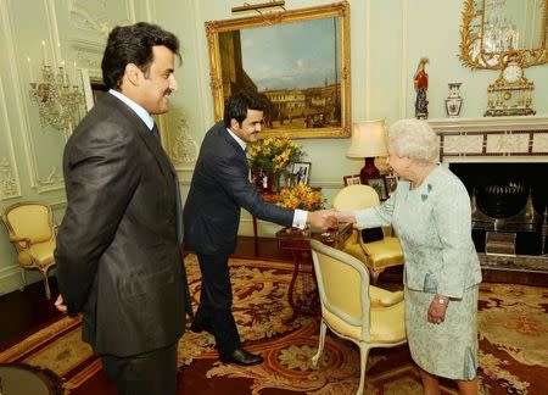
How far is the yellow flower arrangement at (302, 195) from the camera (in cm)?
315.3
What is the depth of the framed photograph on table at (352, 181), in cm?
508.6
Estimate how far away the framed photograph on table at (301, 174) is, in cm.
545.3
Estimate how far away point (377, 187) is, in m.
4.75
